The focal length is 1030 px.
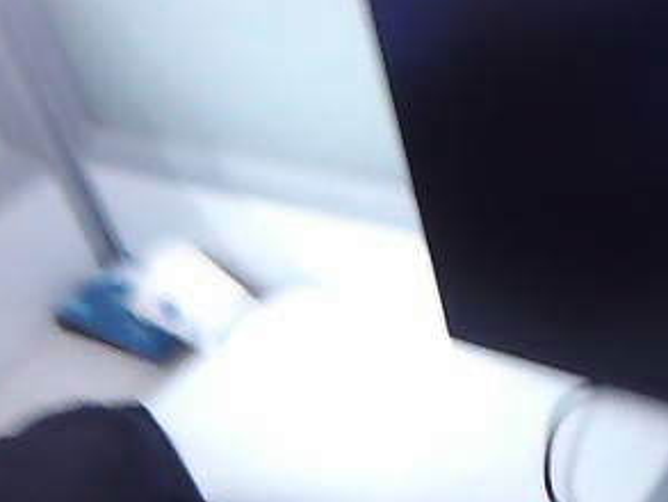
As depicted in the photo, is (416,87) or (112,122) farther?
(112,122)

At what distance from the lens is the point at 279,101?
77.2cm

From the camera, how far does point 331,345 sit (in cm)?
78.0

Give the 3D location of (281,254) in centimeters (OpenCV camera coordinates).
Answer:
(-4.1, 0.3, 85.2)

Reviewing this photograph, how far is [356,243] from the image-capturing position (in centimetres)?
78.5

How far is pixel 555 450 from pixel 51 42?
1.735 ft

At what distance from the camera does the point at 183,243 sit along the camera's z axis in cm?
89.1

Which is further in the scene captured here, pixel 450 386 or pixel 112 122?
pixel 112 122

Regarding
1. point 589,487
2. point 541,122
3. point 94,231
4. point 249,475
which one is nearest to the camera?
point 541,122

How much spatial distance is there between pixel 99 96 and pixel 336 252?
0.829 ft

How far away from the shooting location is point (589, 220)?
1.630 ft

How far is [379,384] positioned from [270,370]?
0.089m

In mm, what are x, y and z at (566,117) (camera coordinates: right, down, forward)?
(106, -62, 469)

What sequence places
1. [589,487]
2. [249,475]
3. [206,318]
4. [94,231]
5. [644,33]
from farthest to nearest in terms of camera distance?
[94,231] → [206,318] → [249,475] → [589,487] → [644,33]

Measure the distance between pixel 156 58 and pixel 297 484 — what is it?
35.1 cm

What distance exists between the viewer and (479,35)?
474 millimetres

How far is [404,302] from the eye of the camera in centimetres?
79.1

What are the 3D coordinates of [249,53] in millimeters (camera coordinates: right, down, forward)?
(-59, -140, 760)

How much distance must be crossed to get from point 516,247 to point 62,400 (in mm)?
482

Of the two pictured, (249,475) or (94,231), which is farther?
(94,231)

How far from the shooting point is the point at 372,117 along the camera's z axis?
72.1cm

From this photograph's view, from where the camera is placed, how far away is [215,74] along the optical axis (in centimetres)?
79.8

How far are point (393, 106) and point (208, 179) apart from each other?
0.343 meters
